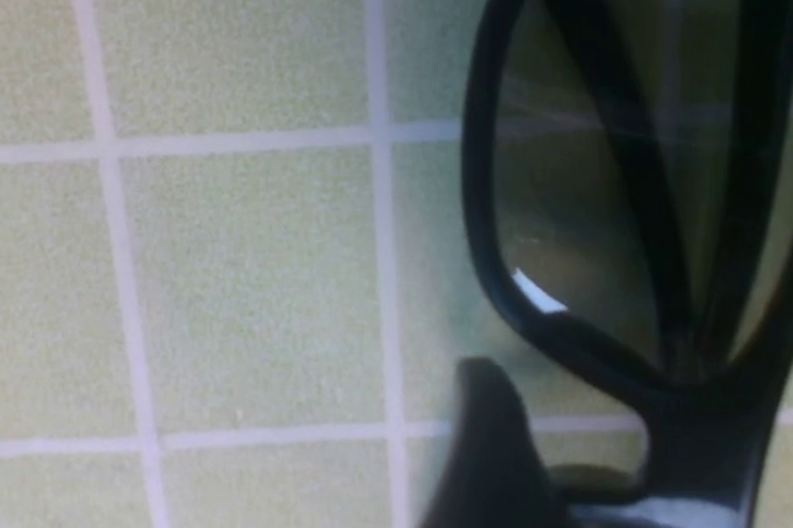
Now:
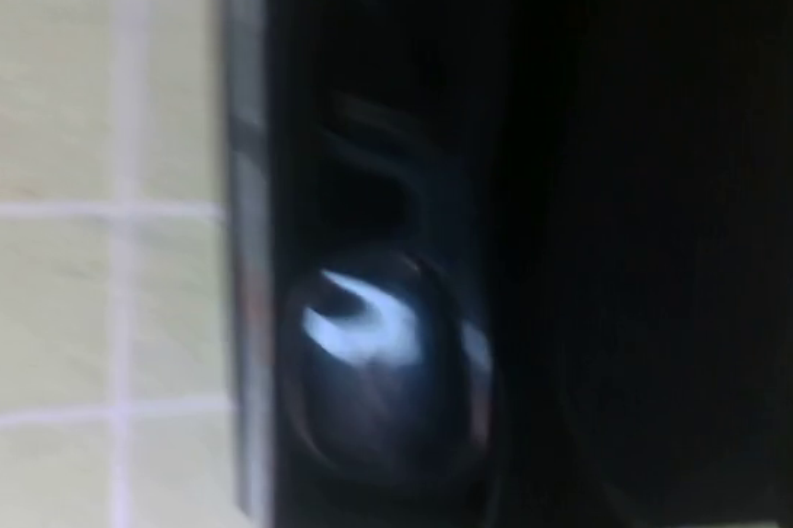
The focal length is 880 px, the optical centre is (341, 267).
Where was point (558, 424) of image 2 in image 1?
on the gripper
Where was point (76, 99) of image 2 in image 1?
out of view
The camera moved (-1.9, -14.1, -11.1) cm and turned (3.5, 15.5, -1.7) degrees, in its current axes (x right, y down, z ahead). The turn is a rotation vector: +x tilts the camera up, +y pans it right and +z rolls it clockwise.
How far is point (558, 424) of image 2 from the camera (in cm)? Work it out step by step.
Same point in image 1: it moves with the camera, so can't triangulate
Estimated depth ≈ 9.3 cm
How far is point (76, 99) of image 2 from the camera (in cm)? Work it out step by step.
Same point in image 1: out of view, so can't triangulate
Estimated depth ≈ 17.5 cm
